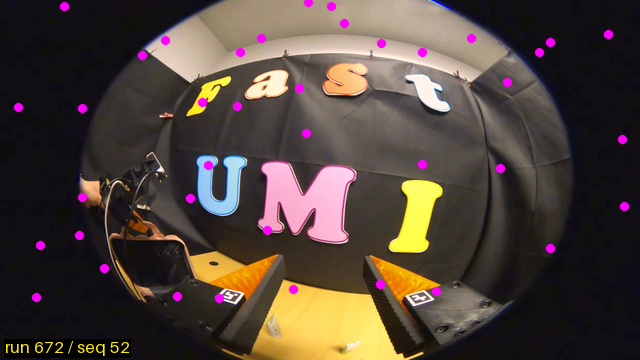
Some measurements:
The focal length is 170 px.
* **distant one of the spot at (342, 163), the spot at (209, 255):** the spot at (209, 255)
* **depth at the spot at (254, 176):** 63.1 centimetres
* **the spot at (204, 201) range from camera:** 67.1 centimetres
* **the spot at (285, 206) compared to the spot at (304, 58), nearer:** the spot at (285, 206)
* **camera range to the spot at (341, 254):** 54.6 centimetres
